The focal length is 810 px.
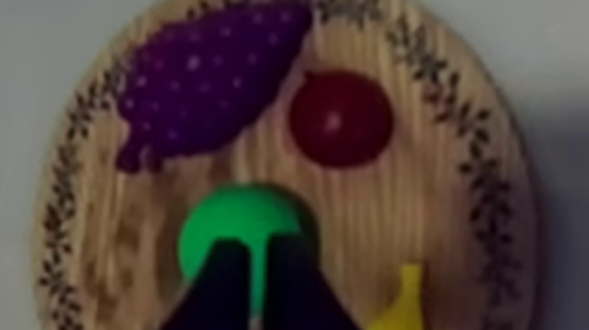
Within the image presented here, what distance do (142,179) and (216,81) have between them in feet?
0.312

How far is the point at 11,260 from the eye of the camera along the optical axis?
51.5 centimetres

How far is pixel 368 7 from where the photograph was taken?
40.2 centimetres

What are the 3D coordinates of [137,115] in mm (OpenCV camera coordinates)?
(-82, -25, 416)

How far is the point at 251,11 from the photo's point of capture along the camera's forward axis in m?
0.406

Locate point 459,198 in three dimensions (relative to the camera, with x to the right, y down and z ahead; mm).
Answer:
(77, 16, 371)

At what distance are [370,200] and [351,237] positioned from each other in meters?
0.021

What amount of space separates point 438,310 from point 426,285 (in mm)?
14

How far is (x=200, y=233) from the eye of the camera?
378 millimetres

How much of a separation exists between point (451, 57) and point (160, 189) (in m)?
0.185

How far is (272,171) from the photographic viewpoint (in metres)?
0.429

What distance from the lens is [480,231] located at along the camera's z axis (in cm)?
36.5

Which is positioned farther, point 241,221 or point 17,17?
point 17,17

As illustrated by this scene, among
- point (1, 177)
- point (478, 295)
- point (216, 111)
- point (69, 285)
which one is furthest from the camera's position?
point (1, 177)

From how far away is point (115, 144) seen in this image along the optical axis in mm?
472

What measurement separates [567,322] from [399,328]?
0.078 m

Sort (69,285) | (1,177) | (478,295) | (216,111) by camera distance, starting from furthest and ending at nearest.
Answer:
(1,177) > (69,285) > (216,111) > (478,295)

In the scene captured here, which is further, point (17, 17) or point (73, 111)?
point (17, 17)

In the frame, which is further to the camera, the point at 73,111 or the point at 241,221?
the point at 73,111

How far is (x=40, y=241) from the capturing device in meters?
0.489

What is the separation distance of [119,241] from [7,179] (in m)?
0.111

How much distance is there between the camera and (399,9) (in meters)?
0.393

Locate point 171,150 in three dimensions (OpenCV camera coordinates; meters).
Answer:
(-0.064, -0.007, 0.421)
